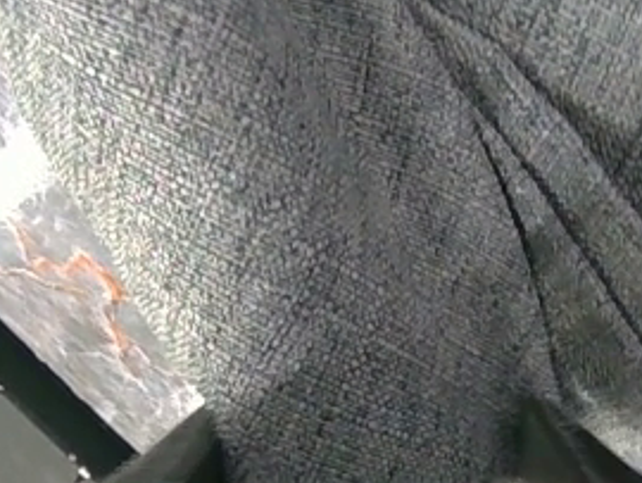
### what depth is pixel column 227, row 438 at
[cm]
About 12.6 centimeters.

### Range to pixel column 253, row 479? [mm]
I'd say 128 millimeters.

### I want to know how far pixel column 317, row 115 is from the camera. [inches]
Around 5.0 inches.

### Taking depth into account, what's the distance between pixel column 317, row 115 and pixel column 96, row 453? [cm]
Roughly 15.5 centimeters.

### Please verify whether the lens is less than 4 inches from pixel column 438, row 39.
No.

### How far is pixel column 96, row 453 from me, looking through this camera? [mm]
I'd say 250 millimeters.

